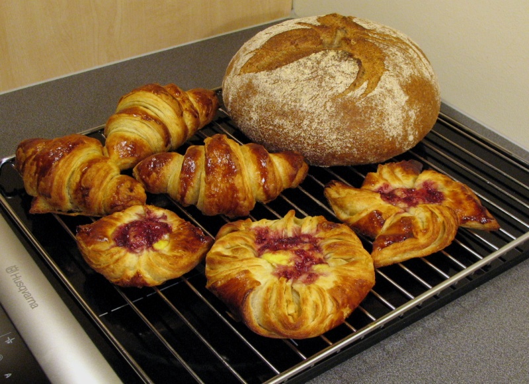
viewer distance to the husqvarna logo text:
25 in
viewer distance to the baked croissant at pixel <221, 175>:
28 in
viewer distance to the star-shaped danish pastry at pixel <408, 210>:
28 in
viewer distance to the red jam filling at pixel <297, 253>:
26 in
